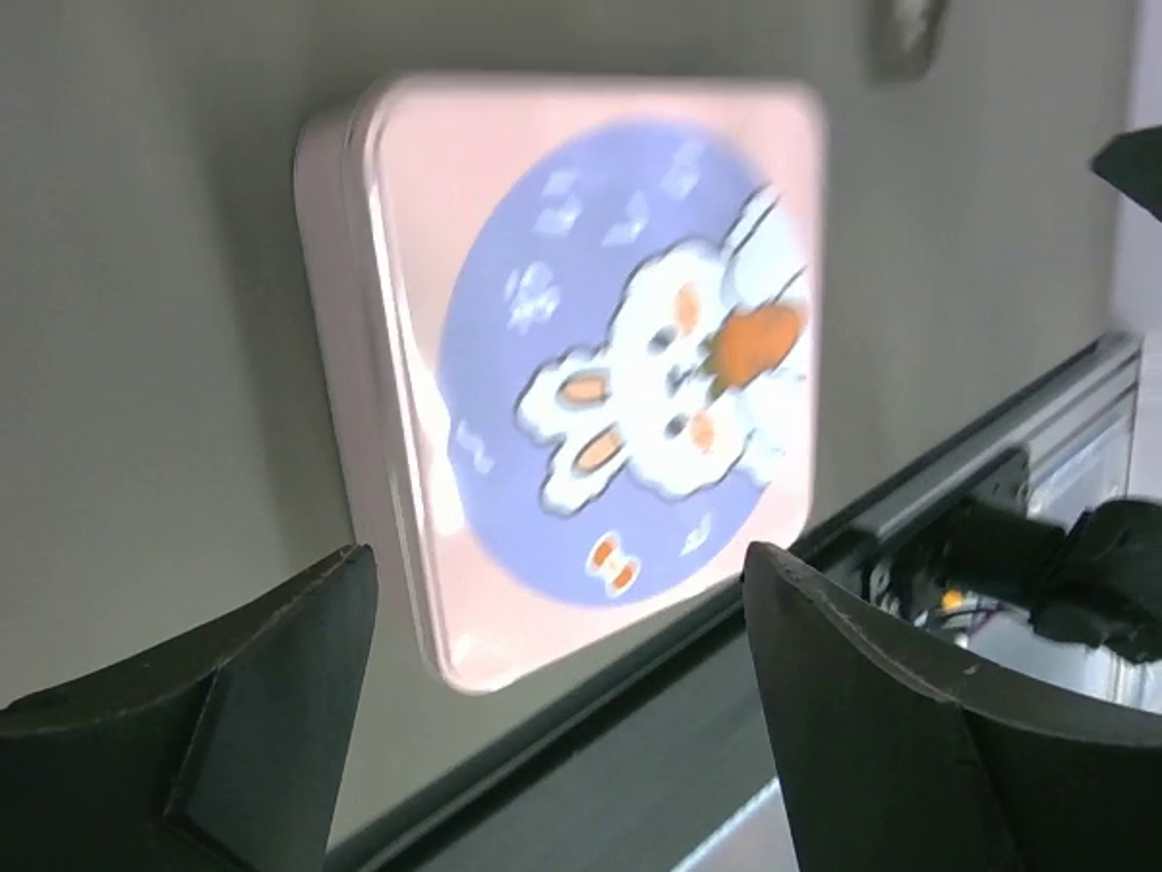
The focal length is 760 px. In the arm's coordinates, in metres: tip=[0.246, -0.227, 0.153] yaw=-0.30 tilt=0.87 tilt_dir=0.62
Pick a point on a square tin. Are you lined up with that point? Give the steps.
Square tin: at (563, 269)
Spot straight below the gripper: (365, 471)
Gap right in the image: about 0.057 m
Gap up in the image: about 0.059 m
Image right, in the arm's axes = (cos(yaw), sin(yaw)) = (cos(-0.30), sin(-0.30)) = (0.955, -0.296)
Image up, in the arm's axes = (-sin(yaw), cos(yaw)) = (0.296, 0.955)
Move = gap right * image right + gap up * image up = 0.057 * (0.955, -0.296) + 0.059 * (0.296, 0.955) = (0.072, 0.039) m
Goal = tip + move = (0.246, -0.227) + (0.072, 0.039) = (0.318, -0.188) m
Length of the move = sqrt(0.072^2 + 0.039^2) = 0.082 m
Lined up (within 0.02 m)? 0.082 >= 0.02, so no
